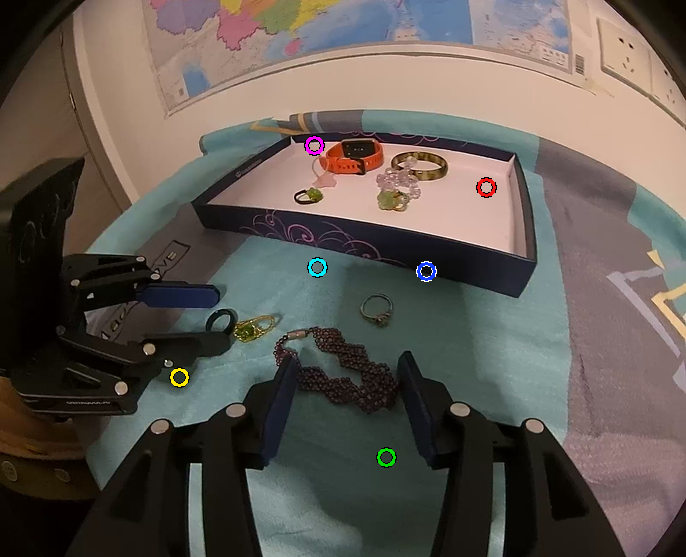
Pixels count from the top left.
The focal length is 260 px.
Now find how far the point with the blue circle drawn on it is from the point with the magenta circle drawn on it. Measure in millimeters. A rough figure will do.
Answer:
265 millimeters
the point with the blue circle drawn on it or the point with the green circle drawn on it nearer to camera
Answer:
the point with the green circle drawn on it
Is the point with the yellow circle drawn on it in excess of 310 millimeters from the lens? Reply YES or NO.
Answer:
NO
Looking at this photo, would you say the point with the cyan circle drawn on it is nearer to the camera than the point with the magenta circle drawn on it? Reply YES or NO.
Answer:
YES
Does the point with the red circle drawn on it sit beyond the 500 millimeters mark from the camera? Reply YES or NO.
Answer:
NO
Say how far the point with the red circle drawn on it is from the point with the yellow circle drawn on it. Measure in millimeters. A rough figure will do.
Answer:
306 millimeters
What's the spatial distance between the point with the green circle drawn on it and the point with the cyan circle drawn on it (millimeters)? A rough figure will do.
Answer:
127 millimeters
